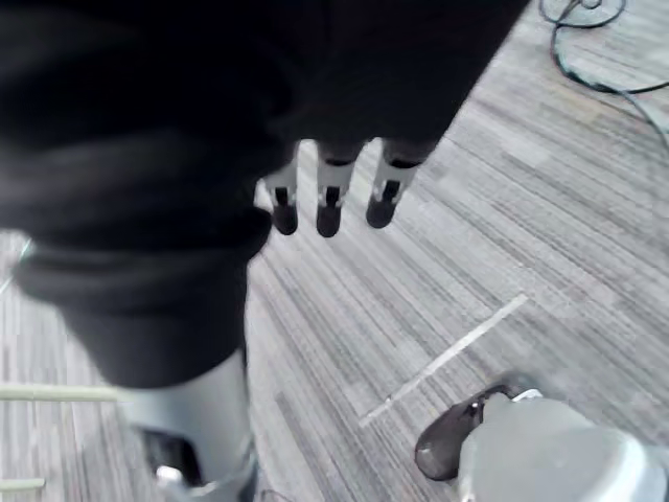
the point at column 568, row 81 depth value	0.58 m
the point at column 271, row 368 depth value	0.63 m
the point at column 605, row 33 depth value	0.58 m
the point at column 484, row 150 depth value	0.61 m
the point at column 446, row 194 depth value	0.61 m
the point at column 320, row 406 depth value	0.56 m
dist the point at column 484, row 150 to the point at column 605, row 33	0.30 m
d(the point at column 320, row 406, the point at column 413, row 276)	0.29 m
